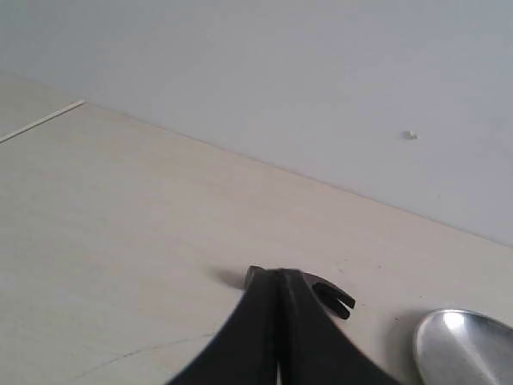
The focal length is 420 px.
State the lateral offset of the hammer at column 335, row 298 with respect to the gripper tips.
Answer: 2.4 inches to the right.
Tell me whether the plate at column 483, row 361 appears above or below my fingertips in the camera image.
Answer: The plate at column 483, row 361 appears below the fingertips in the camera image.
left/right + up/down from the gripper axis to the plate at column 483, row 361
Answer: 8.1 inches to the right and 9.3 inches down, then it's aligned.
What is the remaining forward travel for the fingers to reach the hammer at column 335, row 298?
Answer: Around 10.5 inches forward.
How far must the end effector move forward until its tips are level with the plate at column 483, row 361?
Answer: The plate at column 483, row 361 is 9.3 inches ahead.
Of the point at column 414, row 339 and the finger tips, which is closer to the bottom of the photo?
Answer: The point at column 414, row 339 is nearer the bottom of the photo than the finger tips.
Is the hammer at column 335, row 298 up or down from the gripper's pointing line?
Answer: For pointing at the hammer at column 335, row 298, the required vertical shift in the gripper frame is down.
